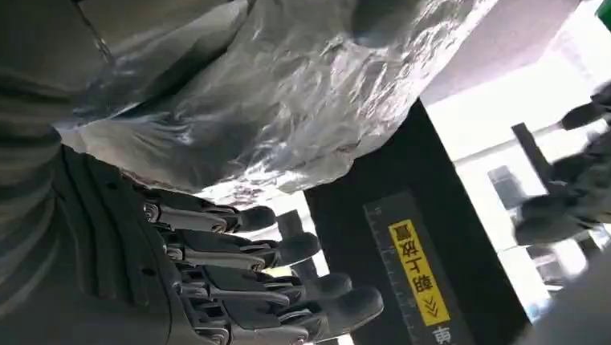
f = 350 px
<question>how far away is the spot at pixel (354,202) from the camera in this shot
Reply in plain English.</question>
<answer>It's about 32.3 centimeters away.</answer>
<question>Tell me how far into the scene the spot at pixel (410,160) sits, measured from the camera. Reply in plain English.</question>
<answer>31.7 centimeters, roughly.</answer>
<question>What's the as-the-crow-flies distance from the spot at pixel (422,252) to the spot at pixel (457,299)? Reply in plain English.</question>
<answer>I'd say 4.4 centimeters.</answer>
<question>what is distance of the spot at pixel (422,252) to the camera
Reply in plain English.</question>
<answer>It's roughly 29.5 centimeters from the lens.</answer>
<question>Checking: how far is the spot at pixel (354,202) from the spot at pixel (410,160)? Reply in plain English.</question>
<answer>Roughly 6.3 centimeters in a straight line.</answer>
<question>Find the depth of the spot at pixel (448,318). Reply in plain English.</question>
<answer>Its depth is about 27.7 centimeters.</answer>
